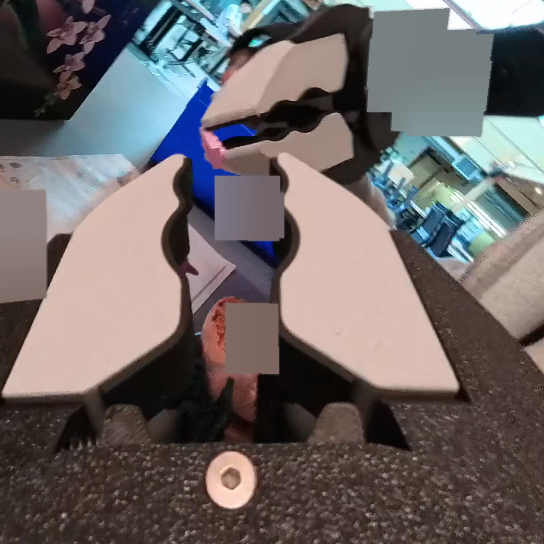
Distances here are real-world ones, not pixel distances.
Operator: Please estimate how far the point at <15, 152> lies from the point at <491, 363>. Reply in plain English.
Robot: Close to 33.5 centimeters.
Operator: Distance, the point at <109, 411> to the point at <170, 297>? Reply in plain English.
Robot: Approximately 2.1 centimeters.
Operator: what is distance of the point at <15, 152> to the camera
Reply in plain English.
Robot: Depth: 29.3 centimeters.
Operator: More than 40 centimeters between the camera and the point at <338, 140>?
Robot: No.
